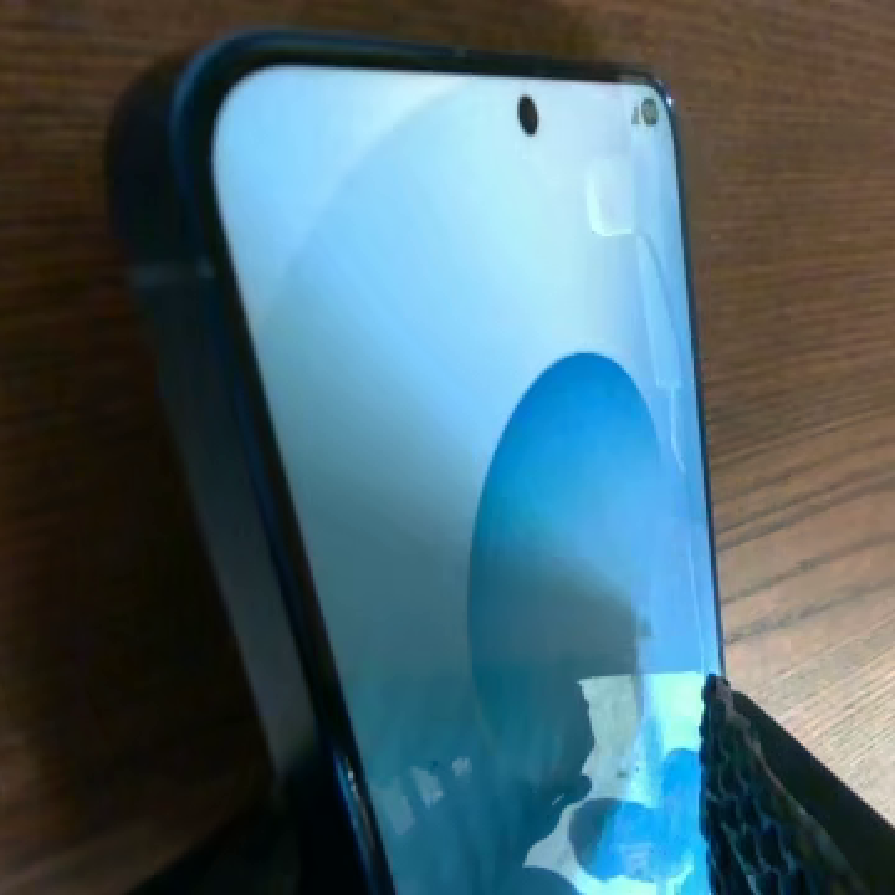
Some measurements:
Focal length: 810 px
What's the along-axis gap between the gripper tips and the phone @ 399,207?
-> 6 millimeters
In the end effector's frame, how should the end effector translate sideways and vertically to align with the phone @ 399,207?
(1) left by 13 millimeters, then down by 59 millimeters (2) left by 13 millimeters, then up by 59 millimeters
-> 2
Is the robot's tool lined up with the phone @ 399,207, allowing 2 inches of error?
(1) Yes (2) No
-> 2
